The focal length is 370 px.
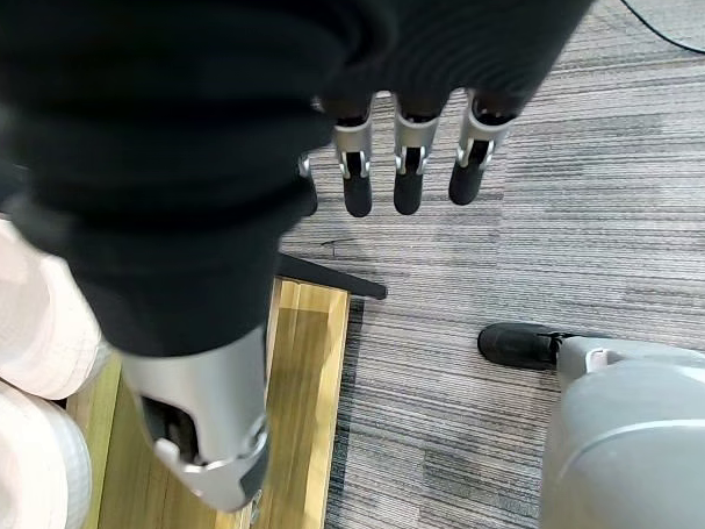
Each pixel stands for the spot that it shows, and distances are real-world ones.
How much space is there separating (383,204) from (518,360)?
345 millimetres

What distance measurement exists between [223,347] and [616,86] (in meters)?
0.717

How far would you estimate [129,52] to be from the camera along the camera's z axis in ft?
0.129

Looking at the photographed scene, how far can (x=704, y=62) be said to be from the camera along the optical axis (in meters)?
0.534

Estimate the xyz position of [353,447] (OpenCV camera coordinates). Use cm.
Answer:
(0.2, 31.7, 61.7)

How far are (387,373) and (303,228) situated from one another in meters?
0.327

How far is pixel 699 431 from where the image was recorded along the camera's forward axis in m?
0.129

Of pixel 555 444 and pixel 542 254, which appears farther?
pixel 542 254

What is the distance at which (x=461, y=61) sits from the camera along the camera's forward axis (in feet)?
0.226

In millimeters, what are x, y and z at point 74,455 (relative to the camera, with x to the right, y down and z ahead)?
(-151, 104, 188)

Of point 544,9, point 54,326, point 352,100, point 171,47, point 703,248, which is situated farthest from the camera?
point 703,248

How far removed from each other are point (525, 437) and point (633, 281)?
26.6 centimetres

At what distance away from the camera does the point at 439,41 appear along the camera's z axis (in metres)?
0.063

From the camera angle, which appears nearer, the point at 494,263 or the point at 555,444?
the point at 555,444

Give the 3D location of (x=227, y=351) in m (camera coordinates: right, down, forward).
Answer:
(-0.021, 0.015, 0.060)

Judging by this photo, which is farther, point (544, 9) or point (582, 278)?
point (582, 278)

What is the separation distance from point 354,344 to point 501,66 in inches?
23.99

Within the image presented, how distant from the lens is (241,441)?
0.232 feet

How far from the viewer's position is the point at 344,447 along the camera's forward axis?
62.4cm

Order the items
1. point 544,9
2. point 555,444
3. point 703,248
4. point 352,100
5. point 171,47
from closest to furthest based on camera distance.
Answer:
point 171,47 < point 544,9 < point 352,100 < point 555,444 < point 703,248

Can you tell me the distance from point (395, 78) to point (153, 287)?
5.6 centimetres

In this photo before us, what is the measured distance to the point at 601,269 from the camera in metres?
0.537

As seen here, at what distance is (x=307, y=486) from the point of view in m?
0.526
